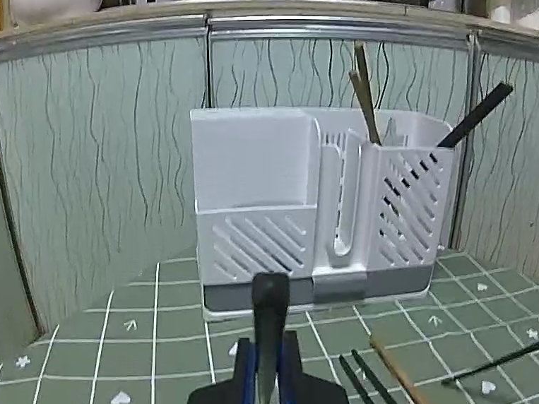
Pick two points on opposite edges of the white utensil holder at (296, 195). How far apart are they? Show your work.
Physical size ~ 19.2 cm
Edges: (323, 109), (332, 302)
Size in the image = sqrt((332 - 323)**2 + (302 - 109)**2) = 193 px
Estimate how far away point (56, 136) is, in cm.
73.7
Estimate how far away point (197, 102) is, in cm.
70.2
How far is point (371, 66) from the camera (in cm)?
65.9
